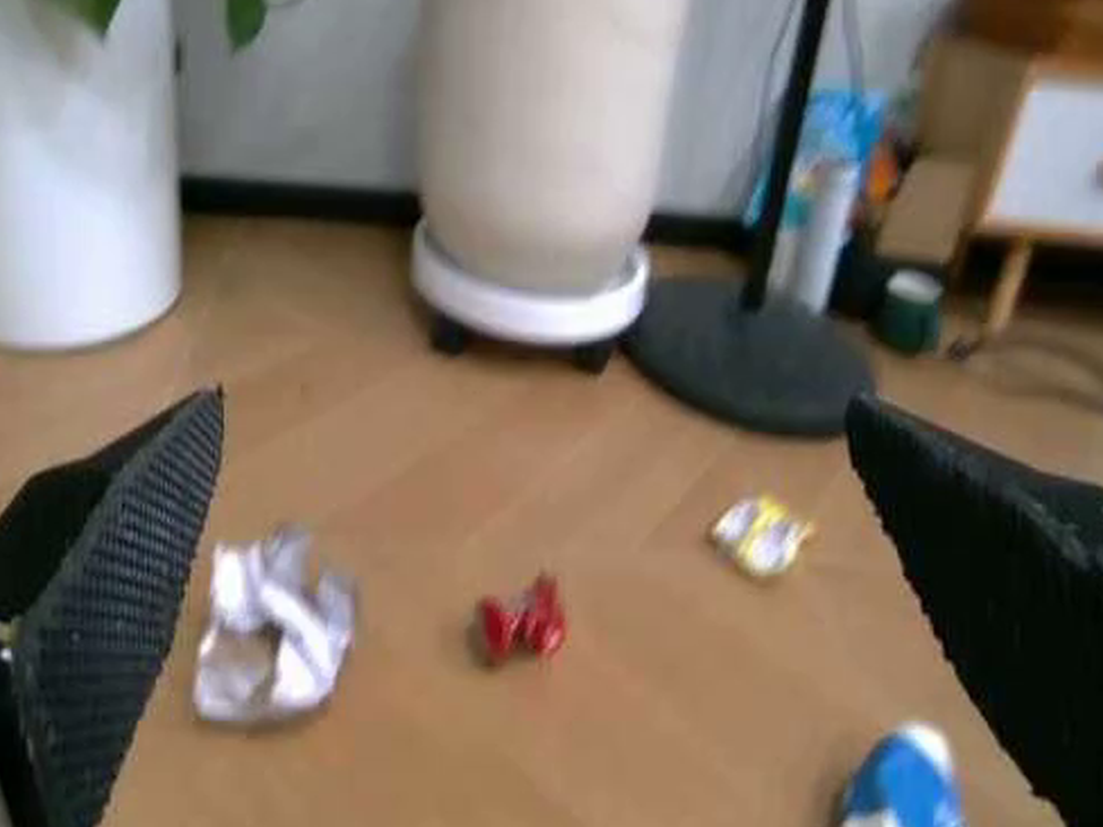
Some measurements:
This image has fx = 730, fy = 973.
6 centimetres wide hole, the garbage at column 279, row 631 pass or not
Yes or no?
No
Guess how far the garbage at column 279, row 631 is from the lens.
66.1 centimetres
